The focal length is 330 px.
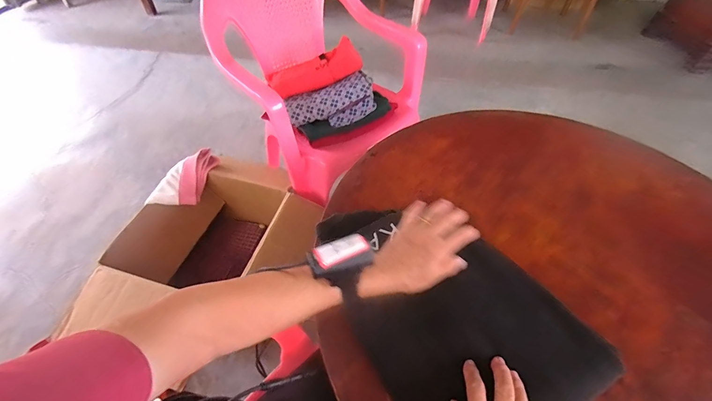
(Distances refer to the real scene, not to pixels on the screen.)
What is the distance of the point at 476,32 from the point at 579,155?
5.567 feet

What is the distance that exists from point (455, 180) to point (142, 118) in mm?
1526

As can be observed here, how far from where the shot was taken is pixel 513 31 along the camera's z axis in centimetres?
204.1

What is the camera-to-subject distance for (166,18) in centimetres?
197.8

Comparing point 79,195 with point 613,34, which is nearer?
point 79,195

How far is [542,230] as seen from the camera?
0.57 metres

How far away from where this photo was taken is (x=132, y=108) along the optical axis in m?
1.56

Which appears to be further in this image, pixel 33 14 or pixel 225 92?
pixel 33 14

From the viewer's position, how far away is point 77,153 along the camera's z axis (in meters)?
1.30

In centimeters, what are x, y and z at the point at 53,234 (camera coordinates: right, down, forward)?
(-105.5, 12.0, 114.5)

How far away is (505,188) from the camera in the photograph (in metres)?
0.63

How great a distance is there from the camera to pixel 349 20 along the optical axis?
5.611 ft

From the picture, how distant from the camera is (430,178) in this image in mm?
635

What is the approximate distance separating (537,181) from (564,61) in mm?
1568

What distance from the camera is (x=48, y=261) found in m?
1.07

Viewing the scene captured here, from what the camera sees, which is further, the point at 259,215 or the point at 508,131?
the point at 259,215

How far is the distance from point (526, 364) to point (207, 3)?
975 millimetres

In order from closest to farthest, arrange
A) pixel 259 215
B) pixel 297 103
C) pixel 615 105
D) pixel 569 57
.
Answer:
pixel 297 103 → pixel 259 215 → pixel 615 105 → pixel 569 57

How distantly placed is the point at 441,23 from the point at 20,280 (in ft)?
8.32

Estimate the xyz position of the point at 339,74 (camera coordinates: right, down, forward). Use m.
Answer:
(-0.044, -0.336, 0.878)

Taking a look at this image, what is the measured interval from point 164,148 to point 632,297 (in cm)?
155.5

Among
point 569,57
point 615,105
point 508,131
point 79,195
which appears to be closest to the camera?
point 508,131

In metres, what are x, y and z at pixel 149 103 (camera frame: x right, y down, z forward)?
(-1.004, -0.470, 1.597)
